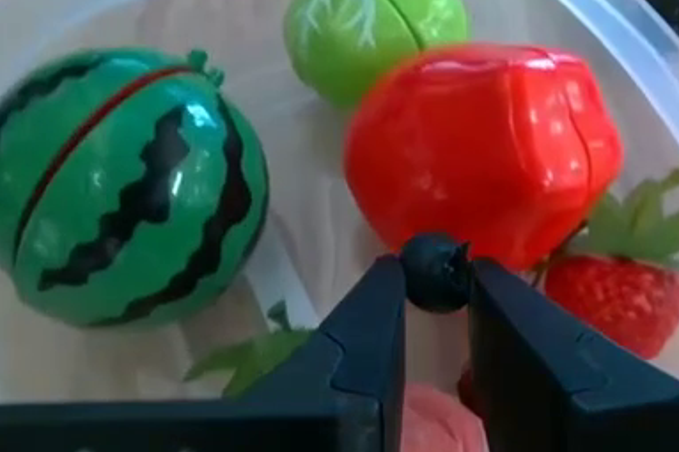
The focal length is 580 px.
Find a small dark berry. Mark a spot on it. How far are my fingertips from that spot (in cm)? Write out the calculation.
Where the fingertips would meet: at (444, 284), depth ≈ 10.9 cm
Small dark berry: at (433, 270), depth ≈ 10.5 cm
Forward = object depth - fingertip depth = 10.5 - 10.9 = -0.4 cm
Right of the fingertips ≈ -0.2 cm
Down from the fingertips ≈ -0.3 cm
Distance = √(forward² + right² + down²) = √((-0.4)² + (-0.2)² + (-0.3)²) = 0.5 cm
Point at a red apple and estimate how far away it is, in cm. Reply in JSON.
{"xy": [483, 155], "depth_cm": 11.1}
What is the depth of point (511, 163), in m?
0.11
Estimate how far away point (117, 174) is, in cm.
10.0
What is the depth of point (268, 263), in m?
0.15
